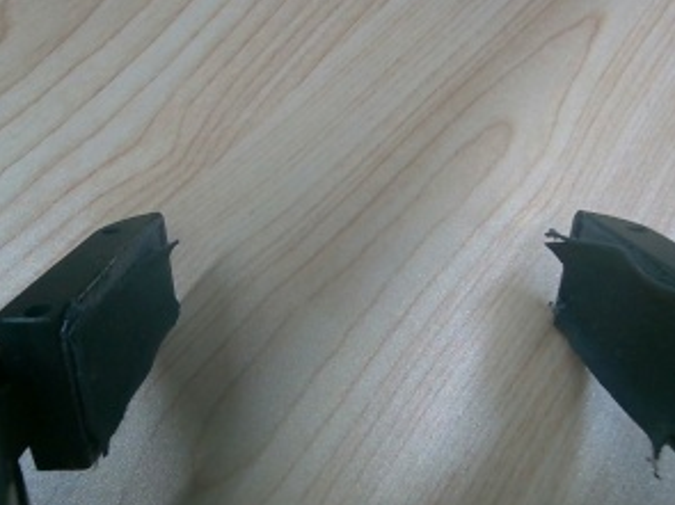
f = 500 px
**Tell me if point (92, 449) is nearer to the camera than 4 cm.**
no

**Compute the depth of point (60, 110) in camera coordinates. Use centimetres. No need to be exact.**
~12 cm

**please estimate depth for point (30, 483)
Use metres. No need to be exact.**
~0.09 m

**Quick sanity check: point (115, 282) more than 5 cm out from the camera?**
yes

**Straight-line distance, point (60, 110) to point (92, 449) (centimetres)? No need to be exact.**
~9 cm

